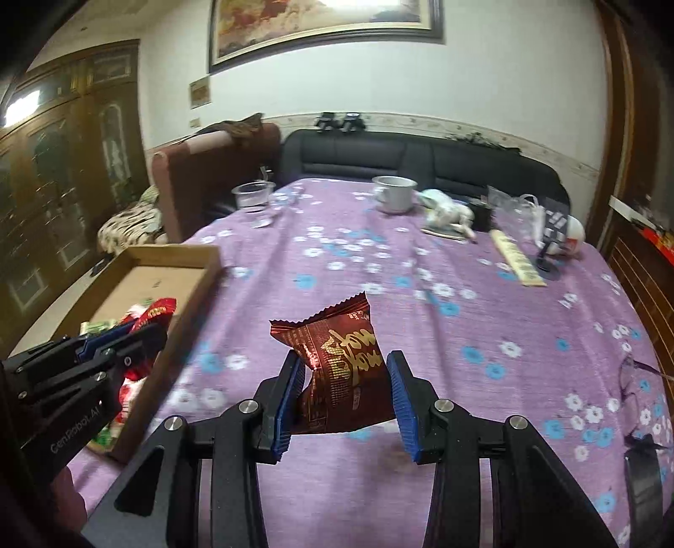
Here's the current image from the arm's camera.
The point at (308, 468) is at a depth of 15.6 cm.
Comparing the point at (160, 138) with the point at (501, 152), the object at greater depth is the point at (160, 138).
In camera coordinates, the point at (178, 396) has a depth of 18.1 cm.
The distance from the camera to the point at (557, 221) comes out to 32.1 cm.
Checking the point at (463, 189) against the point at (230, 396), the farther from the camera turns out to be the point at (463, 189).
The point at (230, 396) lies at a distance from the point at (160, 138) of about 329.0 cm.
